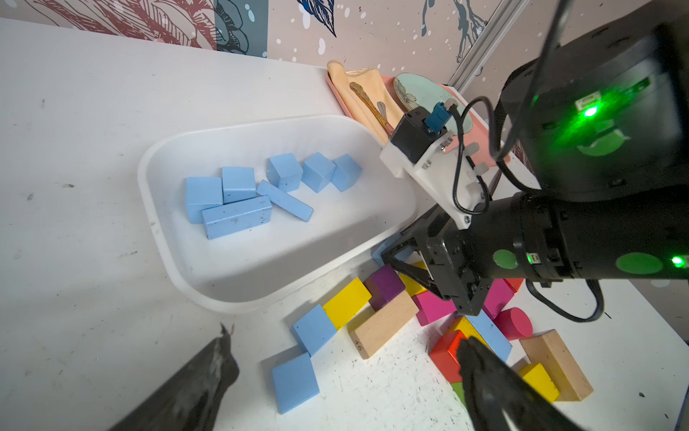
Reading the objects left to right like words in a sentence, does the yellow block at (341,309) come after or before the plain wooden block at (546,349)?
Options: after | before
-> before
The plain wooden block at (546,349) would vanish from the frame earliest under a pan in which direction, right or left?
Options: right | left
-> left
